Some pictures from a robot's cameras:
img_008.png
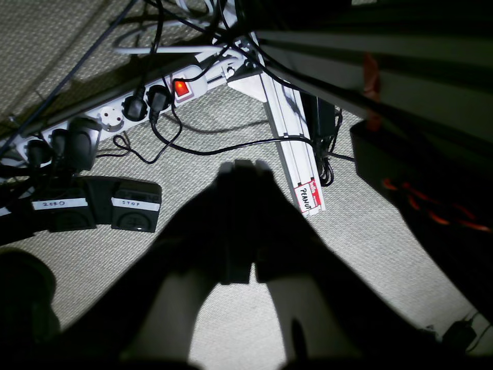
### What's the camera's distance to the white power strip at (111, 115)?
41.4 cm

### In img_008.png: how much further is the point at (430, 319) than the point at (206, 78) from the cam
70.4 cm

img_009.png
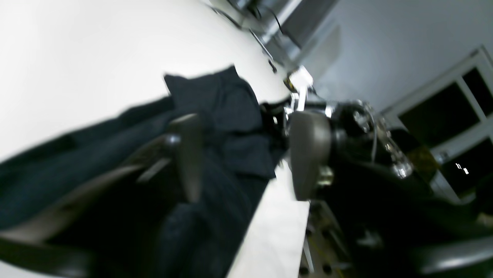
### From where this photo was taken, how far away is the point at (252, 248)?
27.1 cm

